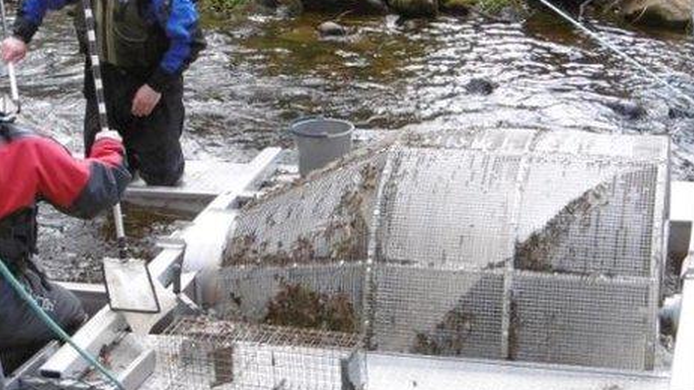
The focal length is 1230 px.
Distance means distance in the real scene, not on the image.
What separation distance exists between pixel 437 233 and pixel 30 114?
5.15 metres

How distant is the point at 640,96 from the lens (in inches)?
395

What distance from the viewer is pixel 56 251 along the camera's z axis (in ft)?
23.4

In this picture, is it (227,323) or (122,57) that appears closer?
(227,323)

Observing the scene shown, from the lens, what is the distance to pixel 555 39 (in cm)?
1165

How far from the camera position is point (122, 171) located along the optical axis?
516 centimetres

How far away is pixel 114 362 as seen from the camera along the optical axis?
5.17m

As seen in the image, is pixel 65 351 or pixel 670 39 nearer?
pixel 65 351

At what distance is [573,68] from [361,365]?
21.2 feet

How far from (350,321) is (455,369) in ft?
1.73

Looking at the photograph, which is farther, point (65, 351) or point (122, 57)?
point (122, 57)

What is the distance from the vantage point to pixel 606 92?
33.3ft

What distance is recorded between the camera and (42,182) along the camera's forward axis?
482 cm

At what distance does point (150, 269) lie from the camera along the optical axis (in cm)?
554

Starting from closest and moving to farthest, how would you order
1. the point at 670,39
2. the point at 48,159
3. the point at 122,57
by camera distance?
the point at 48,159 → the point at 122,57 → the point at 670,39

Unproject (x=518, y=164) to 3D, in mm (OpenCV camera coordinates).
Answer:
(749, -134, 5353)

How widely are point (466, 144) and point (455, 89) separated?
465cm

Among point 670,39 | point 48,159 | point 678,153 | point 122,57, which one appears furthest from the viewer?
point 670,39

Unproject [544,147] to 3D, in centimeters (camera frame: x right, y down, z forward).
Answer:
(88, -21, 550)

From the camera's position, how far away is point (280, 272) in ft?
18.1

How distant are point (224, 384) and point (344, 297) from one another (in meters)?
0.63

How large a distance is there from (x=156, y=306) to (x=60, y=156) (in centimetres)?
89

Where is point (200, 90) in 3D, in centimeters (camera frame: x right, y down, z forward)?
(-121, -86, 1019)
